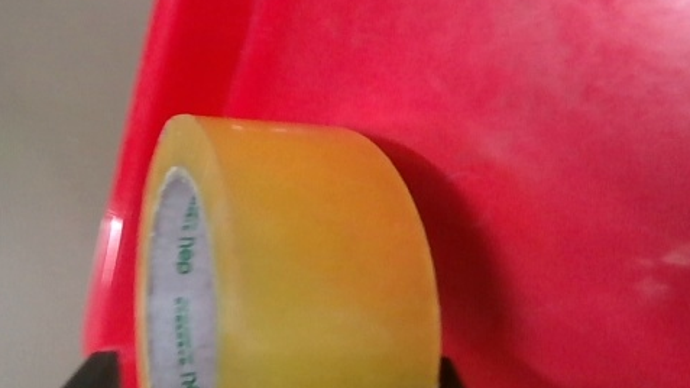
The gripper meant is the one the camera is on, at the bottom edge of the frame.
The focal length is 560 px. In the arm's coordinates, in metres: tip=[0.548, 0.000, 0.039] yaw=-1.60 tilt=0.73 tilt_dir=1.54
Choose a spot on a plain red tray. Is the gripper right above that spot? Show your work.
Plain red tray: pixel (527, 3)
Spot straight below the gripper: (362, 327)
Offset right in the picture ~ 0.055 m
Offset up in the picture ~ 0.104 m
Picture right, in the arm's axes = (cos(yaw), sin(yaw)) = (cos(-1.60), sin(-1.60)) = (-0.029, -1.000)
Picture up, in the arm's axes = (-sin(yaw), cos(yaw)) = (1.000, -0.029)
Move = offset right * picture right + offset up * picture up = 0.055 * (-0.029, -1.000) + 0.104 * (1.000, -0.029) = (0.102, -0.058) m
New position = tip + move = (0.548, 0.000) + (0.102, -0.058) = (0.650, -0.058) m
Distance to move = sqrt(0.102**2 + (-0.058)**2) = 0.117 m
Lined up (within 0.02 m)? 0.117 >= 0.02, so no
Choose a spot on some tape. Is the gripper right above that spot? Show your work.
Tape: pixel (288, 340)
Spot straight below the gripper: (362, 327)
Offset right in the picture ~ 0.036 m (measured in the arm's xy plane; from this camera angle, the point appears left of the landing spot)
Offset up in the picture ~ 0.031 m (measured in the arm's xy plane; from this camera angle, the point appears below the landing spot)
Picture right, in the arm's axes = (cos(yaw), sin(yaw)) = (cos(-1.60), sin(-1.60)) = (-0.029, -1.000)
Picture up, in the arm's axes = (-sin(yaw), cos(yaw)) = (1.000, -0.029)
Move = offset right * picture right + offset up * picture up = 0.036 * (-0.029, -1.000) + 0.031 * (1.000, -0.029) = (0.030, -0.037) m
New position = tip + move = (0.548, 0.000) + (0.030, -0.037) = (0.578, -0.037) m
Distance to move = sqrt(0.030**2 + (-0.037)**2) = 0.048 m
Lined up (within 0.02 m)? 0.048 >= 0.02, so no
